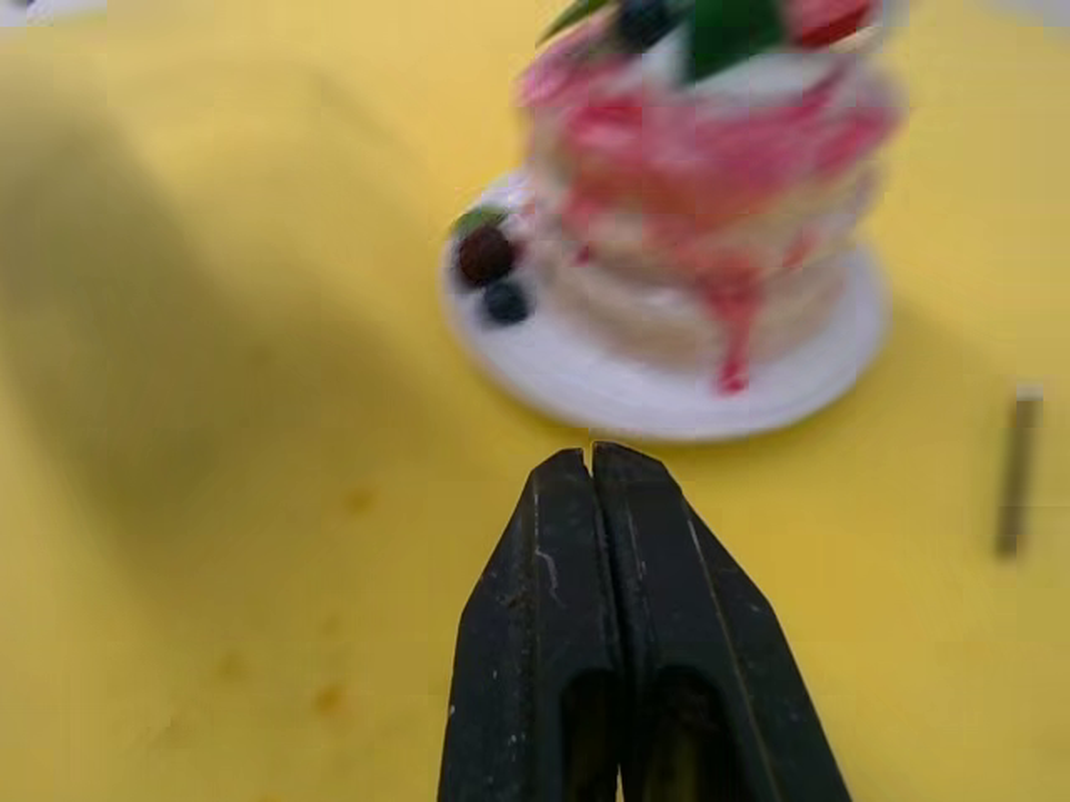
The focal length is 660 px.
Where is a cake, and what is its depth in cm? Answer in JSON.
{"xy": [692, 209], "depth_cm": 13.8}
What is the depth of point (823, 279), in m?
0.154
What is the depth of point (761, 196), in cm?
13.3
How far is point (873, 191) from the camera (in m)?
0.144
